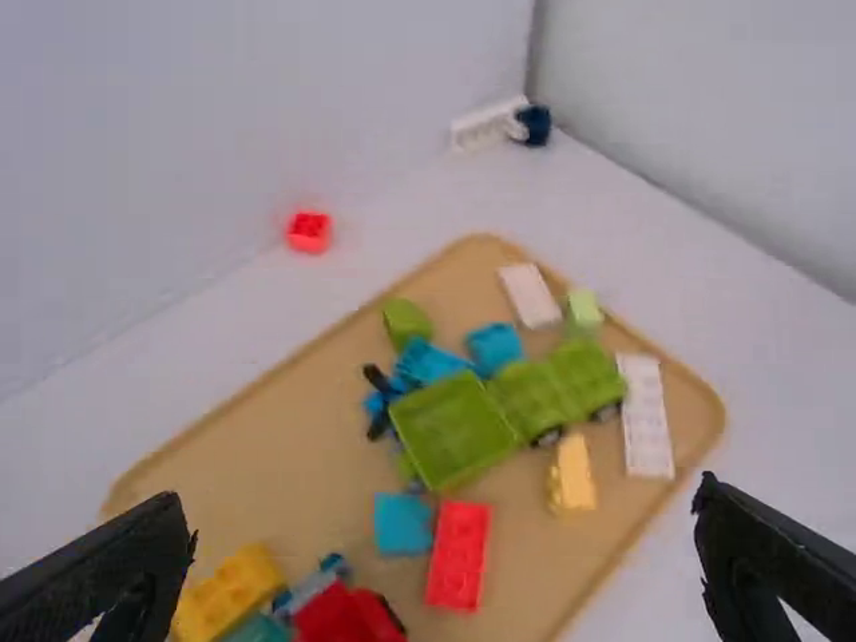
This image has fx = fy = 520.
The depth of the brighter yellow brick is 30.2cm.
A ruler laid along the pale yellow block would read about 4.6cm.
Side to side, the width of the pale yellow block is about 2.7cm.
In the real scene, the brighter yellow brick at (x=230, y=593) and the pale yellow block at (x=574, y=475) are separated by 21.8cm, point to point.
